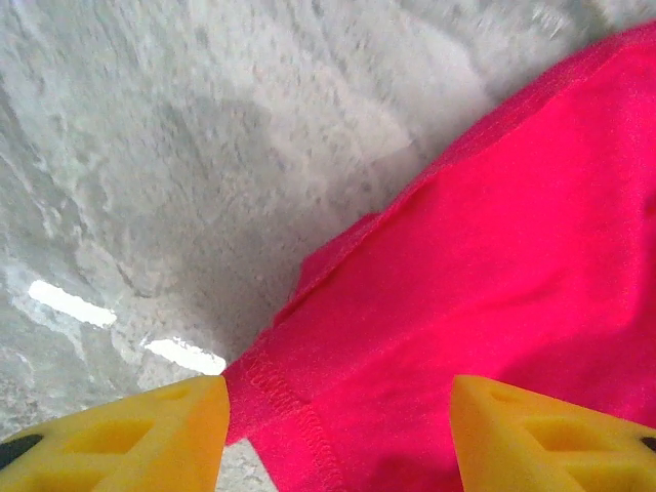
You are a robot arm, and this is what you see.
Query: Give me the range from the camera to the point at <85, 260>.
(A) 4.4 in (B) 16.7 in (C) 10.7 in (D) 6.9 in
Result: A
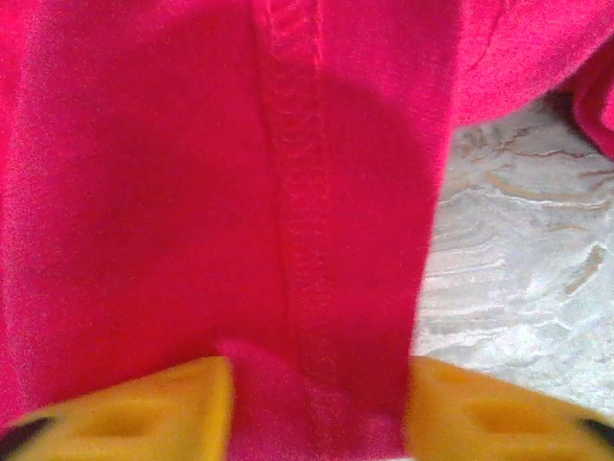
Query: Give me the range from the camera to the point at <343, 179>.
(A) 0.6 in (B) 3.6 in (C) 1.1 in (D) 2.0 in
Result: B
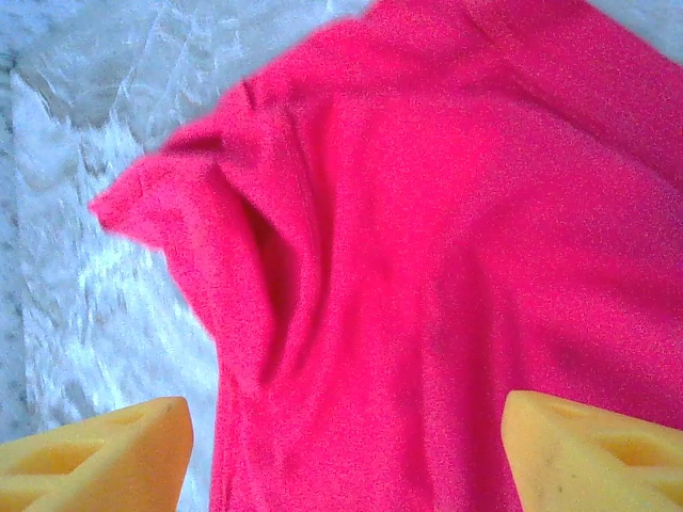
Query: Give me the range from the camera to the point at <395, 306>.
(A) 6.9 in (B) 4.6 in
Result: A
